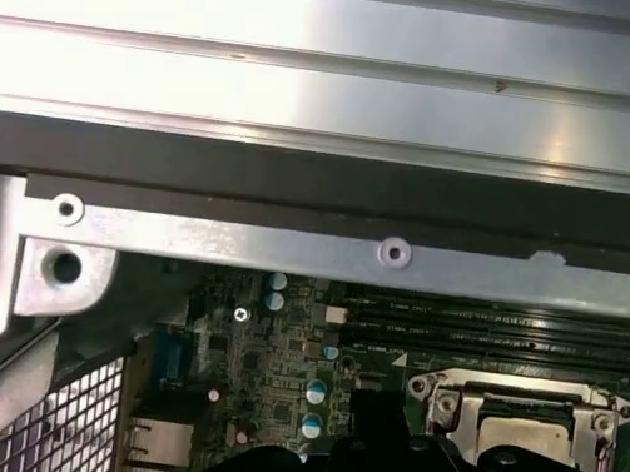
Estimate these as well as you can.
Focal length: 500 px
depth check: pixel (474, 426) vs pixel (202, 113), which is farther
pixel (202, 113)
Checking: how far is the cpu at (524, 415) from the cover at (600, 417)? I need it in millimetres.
approx. 33 mm
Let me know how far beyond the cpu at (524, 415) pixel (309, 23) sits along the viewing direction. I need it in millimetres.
approx. 35 mm
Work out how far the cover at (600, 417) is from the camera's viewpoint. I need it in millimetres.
approx. 210 mm
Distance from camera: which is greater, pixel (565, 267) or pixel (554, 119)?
pixel (554, 119)
